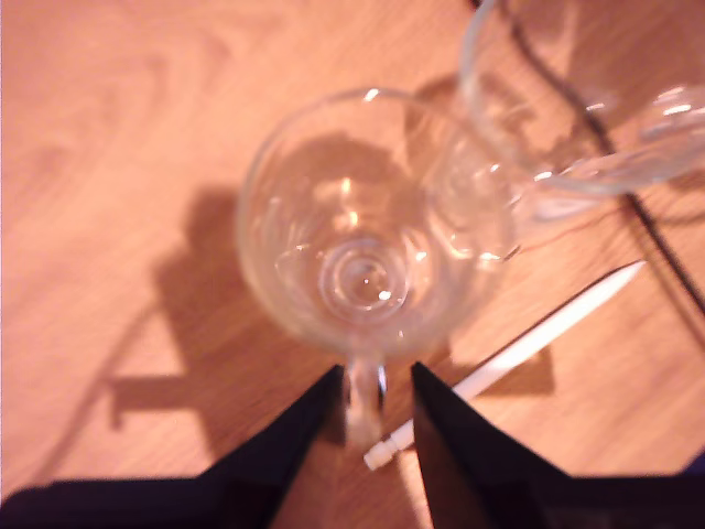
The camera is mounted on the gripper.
* **distance camera to point (170, 220):** 22.6 cm
* **sensor-to-point (599, 398) distance:** 21.8 cm
* **distance from camera to point (190, 149):** 23.2 cm
